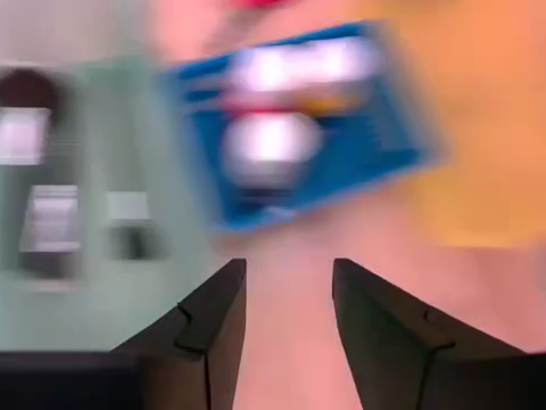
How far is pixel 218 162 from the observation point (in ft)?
0.764

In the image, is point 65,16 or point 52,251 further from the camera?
point 65,16

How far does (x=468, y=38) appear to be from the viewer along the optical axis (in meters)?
0.340

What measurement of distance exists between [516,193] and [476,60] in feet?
0.404

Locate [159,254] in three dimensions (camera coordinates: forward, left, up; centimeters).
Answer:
(25.8, 8.1, -3.5)

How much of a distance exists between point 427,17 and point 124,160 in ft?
0.964

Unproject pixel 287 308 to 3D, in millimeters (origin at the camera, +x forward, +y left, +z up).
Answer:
(261, -10, -73)

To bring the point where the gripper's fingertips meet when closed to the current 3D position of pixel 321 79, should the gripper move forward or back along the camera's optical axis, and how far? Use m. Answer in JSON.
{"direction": "forward", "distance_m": 0.092}

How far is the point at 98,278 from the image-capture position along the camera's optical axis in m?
0.249

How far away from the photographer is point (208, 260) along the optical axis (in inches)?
10.32

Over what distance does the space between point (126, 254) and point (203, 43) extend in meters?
0.181

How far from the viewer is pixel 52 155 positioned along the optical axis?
0.265m

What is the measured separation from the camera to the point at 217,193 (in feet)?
0.732

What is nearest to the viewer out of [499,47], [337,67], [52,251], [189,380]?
[189,380]

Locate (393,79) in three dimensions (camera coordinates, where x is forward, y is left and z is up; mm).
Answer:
(260, -83, 87)

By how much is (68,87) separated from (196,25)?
11.5 centimetres

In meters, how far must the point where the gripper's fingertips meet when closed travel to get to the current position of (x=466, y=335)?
0.054

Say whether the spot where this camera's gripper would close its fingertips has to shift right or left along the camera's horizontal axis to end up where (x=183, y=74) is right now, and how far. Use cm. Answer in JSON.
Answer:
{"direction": "left", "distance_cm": 6.3}

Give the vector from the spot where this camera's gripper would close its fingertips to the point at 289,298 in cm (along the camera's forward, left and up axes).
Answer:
(15.3, -0.6, -4.7)

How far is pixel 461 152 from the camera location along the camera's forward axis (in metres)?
0.310

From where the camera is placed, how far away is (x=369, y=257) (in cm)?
27.8

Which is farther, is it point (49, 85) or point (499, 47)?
point (499, 47)

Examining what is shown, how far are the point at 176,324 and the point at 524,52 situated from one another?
0.406 m

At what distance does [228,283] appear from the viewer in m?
0.086

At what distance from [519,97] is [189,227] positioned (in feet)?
1.003

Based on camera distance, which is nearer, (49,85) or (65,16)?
(49,85)

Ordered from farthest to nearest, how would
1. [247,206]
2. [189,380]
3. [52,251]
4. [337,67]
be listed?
[52,251] > [247,206] > [337,67] > [189,380]
